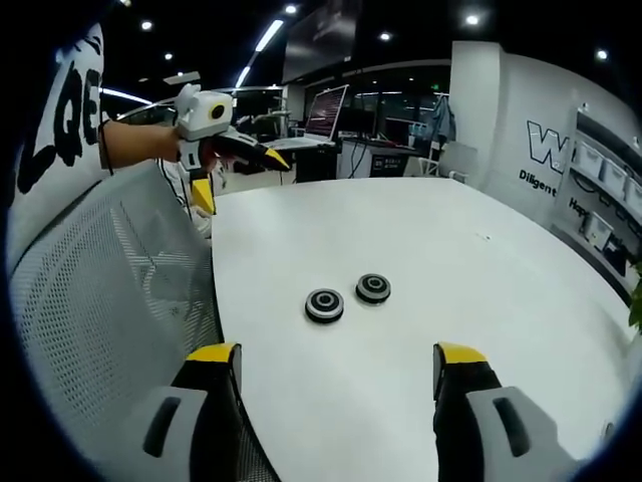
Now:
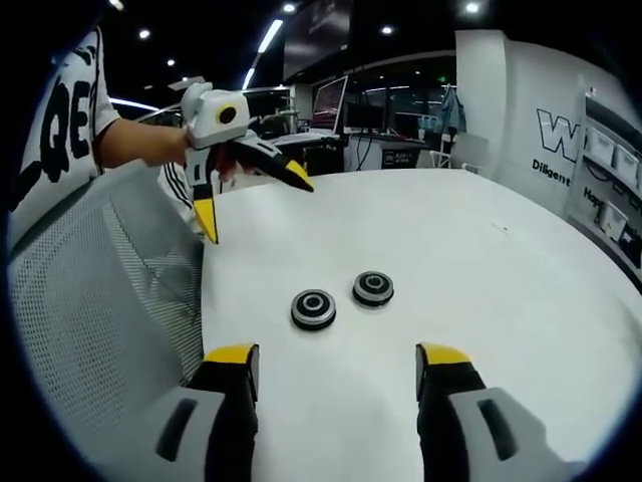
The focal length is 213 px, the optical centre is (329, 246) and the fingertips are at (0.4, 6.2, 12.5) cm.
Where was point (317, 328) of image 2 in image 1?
[328, 321]
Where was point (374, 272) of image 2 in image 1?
[374, 274]
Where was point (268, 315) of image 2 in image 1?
[281, 310]
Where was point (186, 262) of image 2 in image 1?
[193, 263]
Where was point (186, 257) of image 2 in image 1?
[194, 258]
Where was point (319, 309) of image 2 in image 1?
[330, 305]
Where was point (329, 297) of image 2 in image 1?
[338, 295]
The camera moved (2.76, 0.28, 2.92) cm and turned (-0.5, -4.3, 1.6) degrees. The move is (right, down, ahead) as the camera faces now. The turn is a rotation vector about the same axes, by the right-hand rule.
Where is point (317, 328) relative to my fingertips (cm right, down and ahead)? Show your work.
In image 1: (328, 321)
Lens distortion: small
Corrected for the turn = (328, 321) rotated by (0.5, 4.3, -1.6) degrees = (346, 319)
Shift in x = 346 − 317 = 29 px
Pixels from centre = 346 − 329 = 17 px
Depth = (focal length × move right − pixels from centre × move ahead) / shift = (213 × 2.76 − 17 × 2.92) / 29 = (587.88 − 49.64) / 29 = 538.24 / 29 = 18.6 cm
Right of the camera ≈ -1.1 cm
Down from the camera ≈ 7.6 cm
From the fingertips = (right, down, depth) − fingertips = (-1.1, 7.6, 18.6) − (0.4, 6.2, 12.5) = (-1.5, 1.4, 6.1) cm
Between the fingers? no
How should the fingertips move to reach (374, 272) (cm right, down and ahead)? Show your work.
In image 1: (374, 274)
Lens distortion: small
Corrected for the turn = (374, 274) rotated by (0.5, 4.3, -1.6) degrees = (392, 271)
Shift in x = 392 − 374 = 18 px
Pixels from centre = 392 − 329 = 63 px
Depth = (focal length × move right − pixels from centre × move ahead) / shift = (213 × 2.76 − 63 × 2.92) / 18 = (587.88 − 183.96) / 18 = 403.92 / 18 = 22.4 cm
Right of the camera ≈ 4.9 cm
Down from the camera ≈ 2.8 cm
From the fingertips = (right, down, depth) − fingertips = (4.9, 2.8, 22.4) − (0.4, 6.2, 12.5) = (4.5, -3.4, 9.9) cm
Between the fingers? no
